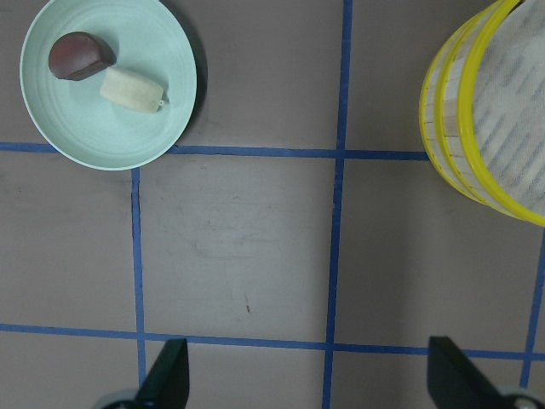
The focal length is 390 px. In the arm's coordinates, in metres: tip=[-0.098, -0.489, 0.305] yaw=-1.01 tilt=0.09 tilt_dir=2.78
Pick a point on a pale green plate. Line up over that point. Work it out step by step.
Pale green plate: at (99, 134)
Spot straight below the gripper: (304, 212)
Error right in the image ~ -0.241 m
Error up in the image ~ 0.094 m
Image right, in the arm's axes = (cos(yaw), sin(yaw)) = (cos(-1.01), sin(-1.01)) = (0.532, -0.847)
Image up, in the arm's axes = (-sin(yaw), cos(yaw)) = (0.847, 0.532)
Move = error right * image right + error up * image up = -0.241 * (0.532, -0.847) + 0.094 * (0.847, 0.532) = (-0.049, 0.254) m
Target = tip + move = (-0.098, -0.489) + (-0.049, 0.254) = (-0.147, -0.235) m
Length of the move = sqrt((-0.049)**2 + 0.254**2) = 0.259 m
Lined up to begin with (within 0.02 m)? 0.259 >= 0.02, so no
